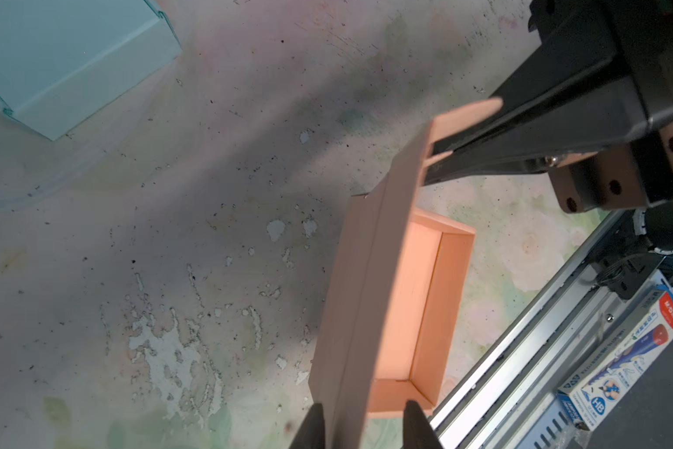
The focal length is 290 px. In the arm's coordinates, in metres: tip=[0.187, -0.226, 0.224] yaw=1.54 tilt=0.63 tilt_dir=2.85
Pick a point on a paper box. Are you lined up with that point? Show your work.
Paper box: at (64, 32)
Where the gripper would land if it went straight down: (360, 416)
Offset right in the picture ≈ -0.227 m
Offset up in the picture ≈ 0.247 m
Picture right, in the arm's axes = (cos(yaw), sin(yaw)) = (cos(1.54), sin(1.54)) = (0.031, 1.000)
Picture up, in the arm's axes = (-sin(yaw), cos(yaw)) = (-1.000, 0.031)
Move = offset right · picture right + offset up · picture up = -0.227 · (0.031, 1.000) + 0.247 · (-1.000, 0.031) = (-0.254, -0.219) m
New position = tip + move = (0.187, -0.226) + (-0.254, -0.219) = (-0.067, -0.445) m
Length of the move = √((-0.254)² + (-0.219)²) = 0.335 m
Lined up (within 0.02 m)? 0.335 ≥ 0.02, so no
